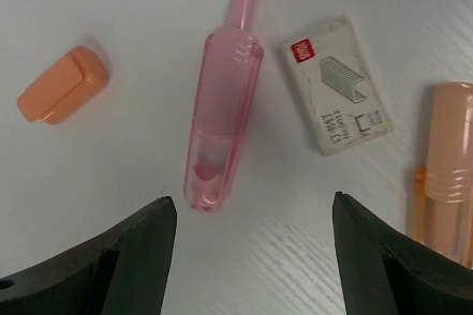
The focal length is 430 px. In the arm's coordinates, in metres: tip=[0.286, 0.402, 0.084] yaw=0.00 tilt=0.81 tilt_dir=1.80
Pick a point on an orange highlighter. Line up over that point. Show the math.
Orange highlighter: pixel (448, 184)
Going straight down, the gripper lands at: (283, 180)
Gap right in the image: about 0.071 m
Gap up in the image: about 0.002 m
Image right, in the arm's axes = (cos(yaw), sin(yaw)) = (cos(0.00), sin(0.00)) = (1.000, 0.000)
Image up, in the arm's axes = (-sin(yaw), cos(yaw)) = (0.000, 1.000)
Move = gap right * image right + gap up * image up = 0.071 * (1.000, 0.000) + 0.002 * (0.000, 1.000) = (0.071, 0.002) m
Goal = tip + move = (0.286, 0.402) + (0.071, 0.002) = (0.357, 0.404) m
Distance to move = sqrt(0.071^2 + 0.002^2) = 0.071 m
Already lined up (within 0.02 m)? 0.071 >= 0.02, so no
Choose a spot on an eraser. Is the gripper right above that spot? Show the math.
Eraser: pixel (345, 109)
Going straight down, the gripper lands at: (283, 180)
Gap right in the image: about 0.030 m
Gap up in the image: about 0.033 m
Image right, in the arm's axes = (cos(yaw), sin(yaw)) = (cos(0.00), sin(0.00)) = (1.000, 0.000)
Image up, in the arm's axes = (-sin(yaw), cos(yaw)) = (0.000, 1.000)
Move = gap right * image right + gap up * image up = 0.030 * (1.000, 0.000) + 0.033 * (0.000, 1.000) = (0.030, 0.033) m
Goal = tip + move = (0.286, 0.402) + (0.030, 0.033) = (0.316, 0.435) m
Distance to move = sqrt(0.030^2 + 0.033^2) = 0.045 m
Lined up (within 0.02 m)? 0.045 >= 0.02, so no
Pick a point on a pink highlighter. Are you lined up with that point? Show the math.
Pink highlighter: pixel (234, 55)
Going straight down, the gripper lands at: (283, 180)
Gap right in the image: about -0.020 m
Gap up in the image: about 0.058 m
Image right, in the arm's axes = (cos(yaw), sin(yaw)) = (cos(0.00), sin(0.00)) = (1.000, 0.000)
Image up, in the arm's axes = (-sin(yaw), cos(yaw)) = (0.000, 1.000)
Move = gap right * image right + gap up * image up = -0.020 * (1.000, 0.000) + 0.058 * (0.000, 1.000) = (-0.020, 0.058) m
Goal = tip + move = (0.286, 0.402) + (-0.020, 0.058) = (0.266, 0.460) m
Distance to move = sqrt((-0.020)^2 + 0.058^2) = 0.061 m
Lined up (within 0.02 m)? 0.061 >= 0.02, so no
